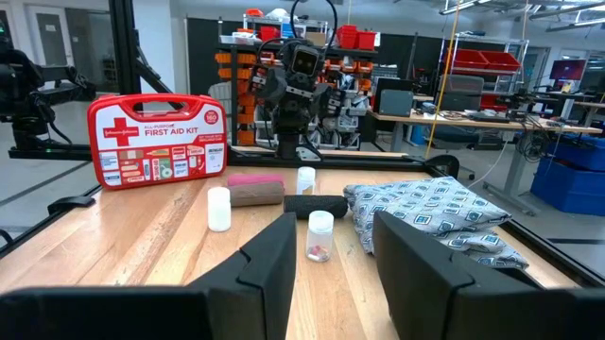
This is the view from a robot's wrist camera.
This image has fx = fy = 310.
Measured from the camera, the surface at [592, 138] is 2638 mm away.
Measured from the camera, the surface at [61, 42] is 4510 mm away.
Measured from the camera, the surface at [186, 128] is 606 mm away.
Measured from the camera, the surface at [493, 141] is 3936 mm away.
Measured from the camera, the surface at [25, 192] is 2486 mm away.
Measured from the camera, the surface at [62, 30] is 4473 mm away.
